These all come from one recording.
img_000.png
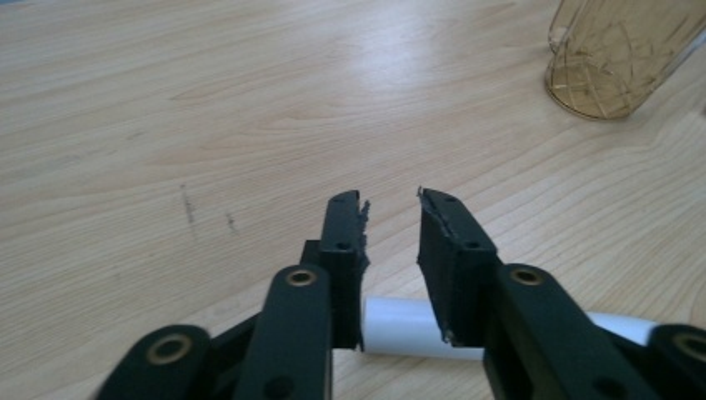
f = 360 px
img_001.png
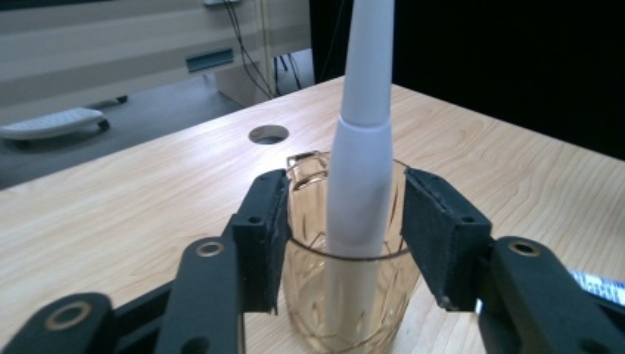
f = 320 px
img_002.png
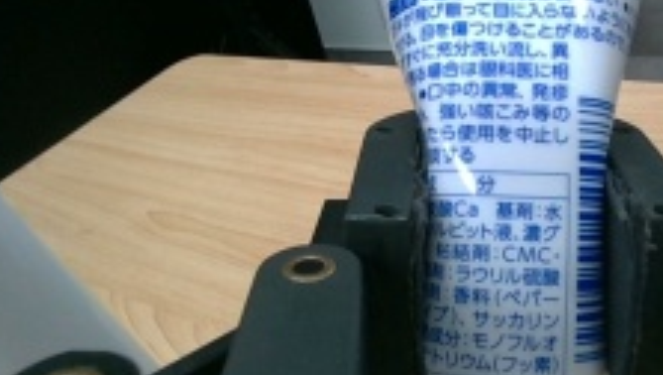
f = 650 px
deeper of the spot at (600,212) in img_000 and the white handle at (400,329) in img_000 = spot at (600,212) in img_000
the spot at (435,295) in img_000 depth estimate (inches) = 4
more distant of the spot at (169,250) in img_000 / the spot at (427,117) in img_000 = spot at (427,117) in img_000
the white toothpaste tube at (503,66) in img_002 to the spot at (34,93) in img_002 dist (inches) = 51
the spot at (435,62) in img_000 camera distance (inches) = 12
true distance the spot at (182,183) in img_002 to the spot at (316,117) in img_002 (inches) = 4
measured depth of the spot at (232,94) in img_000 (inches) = 11
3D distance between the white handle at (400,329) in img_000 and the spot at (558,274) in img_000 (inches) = 4
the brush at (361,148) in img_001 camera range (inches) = 4
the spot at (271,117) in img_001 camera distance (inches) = 17
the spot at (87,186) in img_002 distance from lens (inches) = 18
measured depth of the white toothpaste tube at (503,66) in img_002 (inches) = 3
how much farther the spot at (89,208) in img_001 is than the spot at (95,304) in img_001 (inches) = 9
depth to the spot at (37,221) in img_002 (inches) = 18
